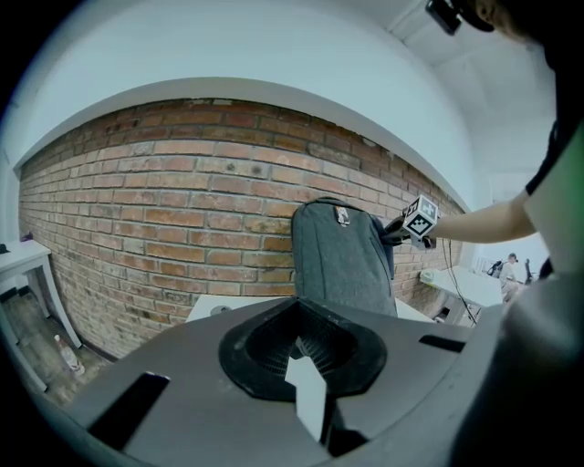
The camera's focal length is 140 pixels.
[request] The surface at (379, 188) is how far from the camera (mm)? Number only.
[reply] 559
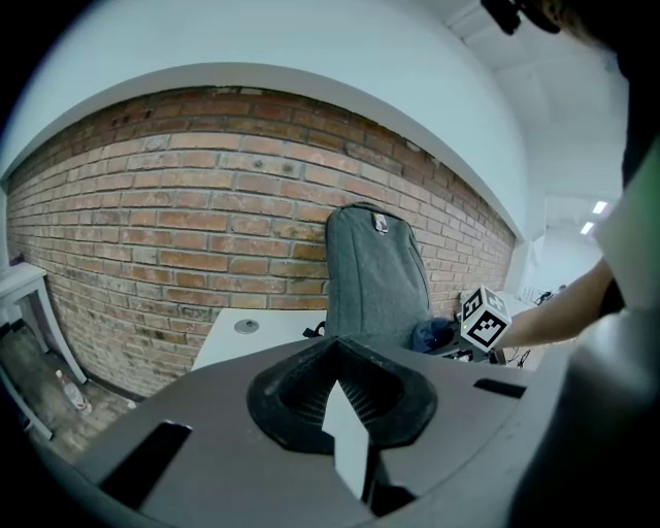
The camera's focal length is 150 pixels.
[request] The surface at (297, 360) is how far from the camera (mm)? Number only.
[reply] 74
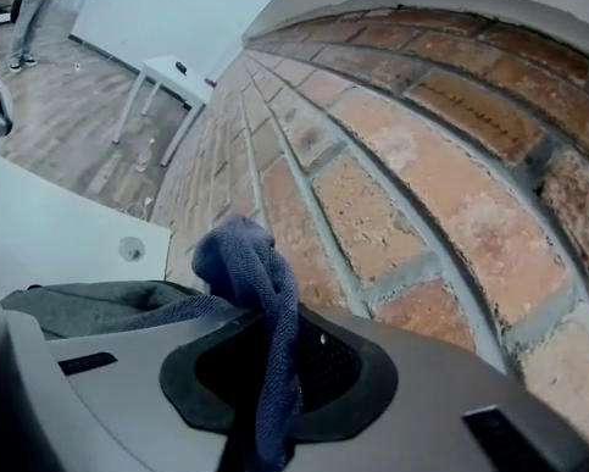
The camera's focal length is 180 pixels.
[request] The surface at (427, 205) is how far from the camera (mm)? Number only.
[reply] 99
